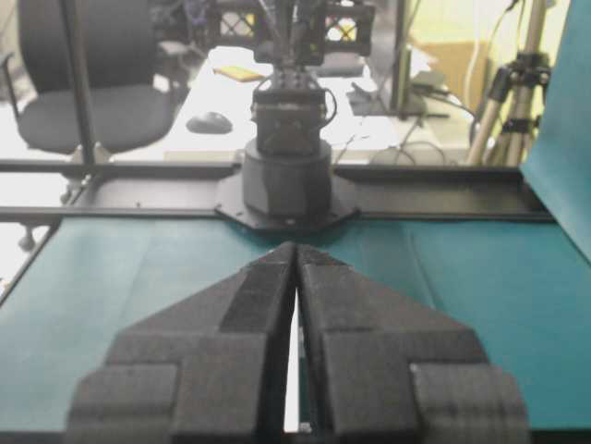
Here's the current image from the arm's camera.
> Check: the spot at pixel (x=96, y=302) nearer than 190 mm to camera? Write 1 for yes and 0 for no.
0
> what is the distance from camera to the spot at pixel (x=485, y=170) minus the distance to the spot at pixel (x=168, y=264)
Give it in millimetres.
Around 166 mm.
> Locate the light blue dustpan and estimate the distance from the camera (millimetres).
Not in the image.
> Find the black office chair. Give the pixel, then the depth in millimetres.
(x=122, y=57), 1799 mm
